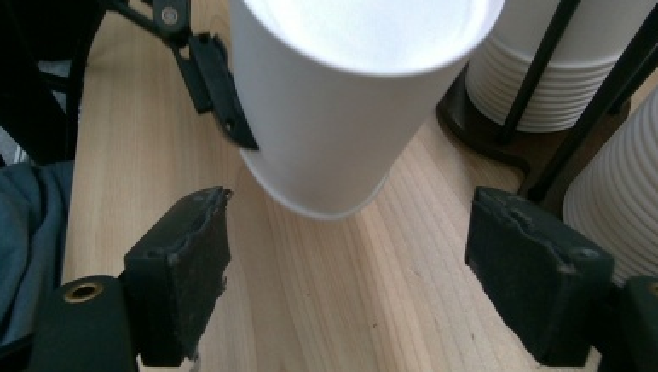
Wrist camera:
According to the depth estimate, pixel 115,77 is 316 millimeters from the camera.
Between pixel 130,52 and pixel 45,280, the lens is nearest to pixel 45,280.
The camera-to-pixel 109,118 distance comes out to 291 millimeters.
